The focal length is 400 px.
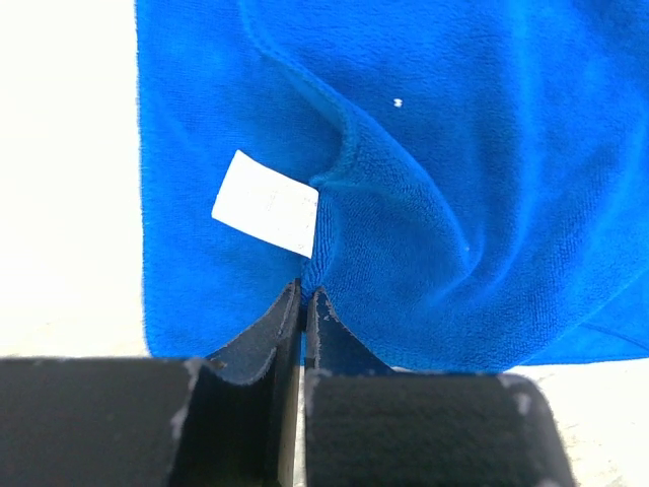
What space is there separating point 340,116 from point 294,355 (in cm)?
9.1

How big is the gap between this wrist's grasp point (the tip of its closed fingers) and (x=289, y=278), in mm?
18

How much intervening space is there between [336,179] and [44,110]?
0.335ft

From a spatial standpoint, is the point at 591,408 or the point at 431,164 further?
the point at 591,408

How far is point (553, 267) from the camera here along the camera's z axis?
172 millimetres

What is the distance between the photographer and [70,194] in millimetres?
142

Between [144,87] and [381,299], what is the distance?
12.2 cm

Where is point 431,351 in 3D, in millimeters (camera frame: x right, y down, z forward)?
(50, 49, 182)

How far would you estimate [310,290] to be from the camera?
0.137 meters

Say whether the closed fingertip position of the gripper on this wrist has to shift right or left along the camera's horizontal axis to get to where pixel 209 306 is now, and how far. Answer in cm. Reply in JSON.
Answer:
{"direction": "left", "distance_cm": 4.1}

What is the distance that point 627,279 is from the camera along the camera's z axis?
0.587 ft

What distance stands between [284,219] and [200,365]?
0.120m

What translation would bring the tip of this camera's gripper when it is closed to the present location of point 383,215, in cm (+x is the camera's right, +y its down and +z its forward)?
(3.0, -3.0, 1.0)

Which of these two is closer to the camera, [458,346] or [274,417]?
[274,417]

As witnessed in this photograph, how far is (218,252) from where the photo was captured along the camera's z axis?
6.17 inches

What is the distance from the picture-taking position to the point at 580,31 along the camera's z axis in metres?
0.154

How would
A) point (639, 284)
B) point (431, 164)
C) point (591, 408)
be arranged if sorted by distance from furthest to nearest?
point (591, 408)
point (639, 284)
point (431, 164)

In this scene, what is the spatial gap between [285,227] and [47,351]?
110 millimetres

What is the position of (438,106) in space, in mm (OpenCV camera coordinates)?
(44, -54, 152)

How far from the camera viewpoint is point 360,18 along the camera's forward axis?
0.447 feet

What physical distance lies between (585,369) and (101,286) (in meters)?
0.261

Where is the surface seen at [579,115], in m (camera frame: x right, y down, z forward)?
(0.107, -0.055, 0.164)

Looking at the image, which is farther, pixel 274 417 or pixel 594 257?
pixel 594 257

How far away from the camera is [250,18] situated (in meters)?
0.131

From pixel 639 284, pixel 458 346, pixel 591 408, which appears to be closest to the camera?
pixel 458 346

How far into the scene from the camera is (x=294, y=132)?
5.77 inches

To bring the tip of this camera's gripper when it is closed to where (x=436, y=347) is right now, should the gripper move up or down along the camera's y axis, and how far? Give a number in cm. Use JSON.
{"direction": "down", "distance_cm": 2.9}
